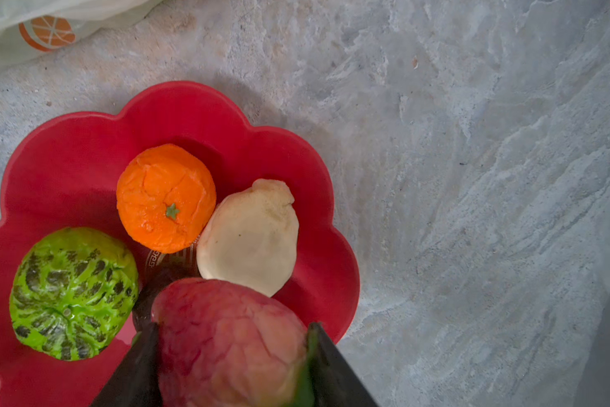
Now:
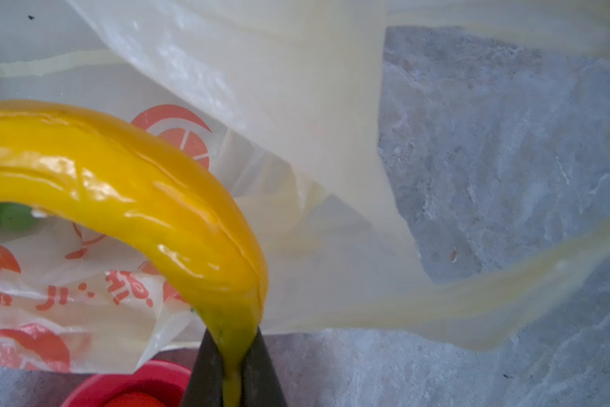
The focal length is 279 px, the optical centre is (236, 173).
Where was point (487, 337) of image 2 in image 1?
[445, 132]
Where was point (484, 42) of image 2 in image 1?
out of view
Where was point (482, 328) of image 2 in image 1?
[441, 124]
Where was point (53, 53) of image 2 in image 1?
out of view
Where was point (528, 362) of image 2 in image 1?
[479, 153]
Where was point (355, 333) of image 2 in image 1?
[337, 124]
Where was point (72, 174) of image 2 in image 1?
out of view
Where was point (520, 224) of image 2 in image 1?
[468, 39]
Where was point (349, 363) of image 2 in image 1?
[333, 149]
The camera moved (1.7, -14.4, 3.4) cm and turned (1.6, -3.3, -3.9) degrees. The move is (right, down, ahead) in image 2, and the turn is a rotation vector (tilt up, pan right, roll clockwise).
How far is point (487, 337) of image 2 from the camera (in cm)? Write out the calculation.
In image 1: (445, 132)
Lens distortion: small, but non-square pixels can throw off triangulation
Depth ≈ 23.3 cm
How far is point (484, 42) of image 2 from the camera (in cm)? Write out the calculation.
In image 1: out of view, so can't triangulate
Depth ≈ 23.8 cm
